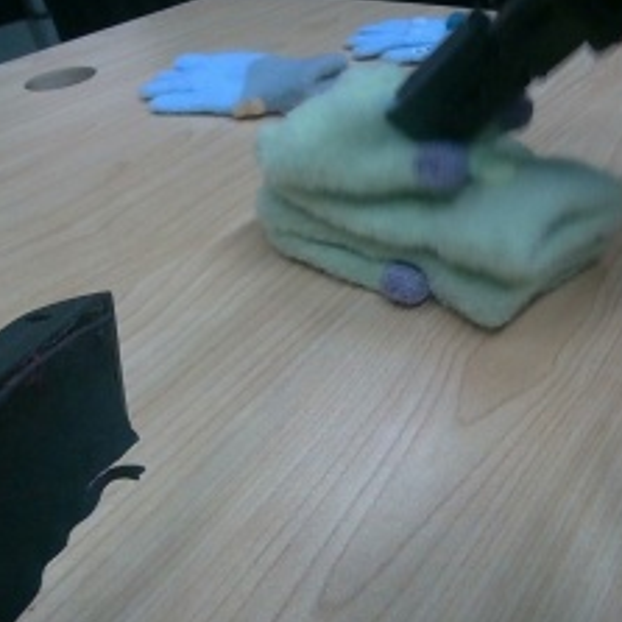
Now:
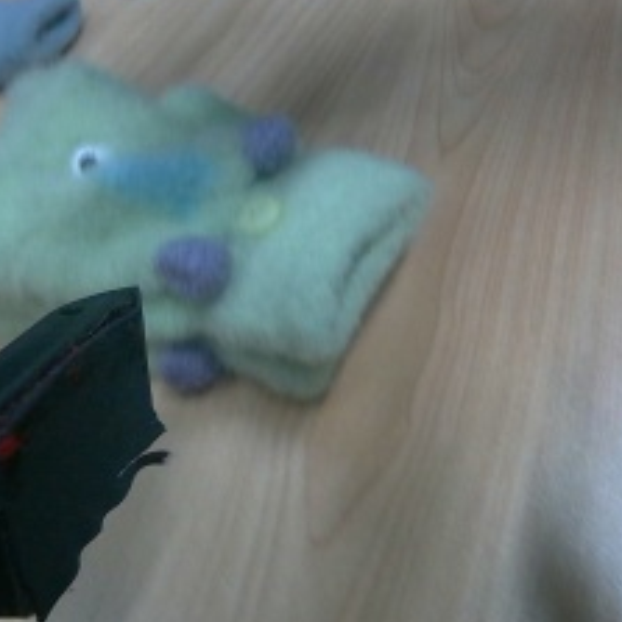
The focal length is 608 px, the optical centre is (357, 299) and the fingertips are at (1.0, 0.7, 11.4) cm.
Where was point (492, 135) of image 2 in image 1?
out of view
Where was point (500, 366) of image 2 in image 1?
out of view
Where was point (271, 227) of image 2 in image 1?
[502, 178]
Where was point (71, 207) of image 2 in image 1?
[361, 123]
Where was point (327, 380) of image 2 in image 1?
[508, 318]
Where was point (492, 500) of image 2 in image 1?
[614, 429]
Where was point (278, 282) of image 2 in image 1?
[500, 212]
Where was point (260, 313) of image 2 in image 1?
[480, 230]
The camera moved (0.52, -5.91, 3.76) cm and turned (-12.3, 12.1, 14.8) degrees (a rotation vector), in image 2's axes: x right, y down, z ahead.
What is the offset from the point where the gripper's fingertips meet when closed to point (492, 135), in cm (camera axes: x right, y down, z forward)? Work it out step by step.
Same point in image 1: out of view, so can't triangulate
Depth by eye: about 20.5 cm
Right of the camera = (x - centre x) * depth / focal length = (492 - 357) * 20.5 / 608 = 4.6 cm
Down from the camera = (y - centre y) * depth / focal length = (135 - 299) * 20.5 / 608 = -5.5 cm
Offset = (right, down, depth) - fingertips = (4.6, -5.5, 20.5) - (1.0, 0.7, 11.4) = (3.6, -6.2, 9.1) cm
Between the fingers? no
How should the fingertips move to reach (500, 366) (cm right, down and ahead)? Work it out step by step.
Same point in image 1: out of view, so can't triangulate
Depth by eye: about 15.1 cm
Right of the camera = (x - centre x) * depth / focal length = (500 - 357) * 15.1 / 608 = 3.6 cm
Down from the camera = (y - centre y) * depth / focal length = (366 - 299) * 15.1 / 608 = 1.7 cm
Offset = (right, down, depth) - fingertips = (3.6, 1.7, 15.1) - (1.0, 0.7, 11.4) = (2.6, 1.0, 3.7) cm
Between the fingers? no
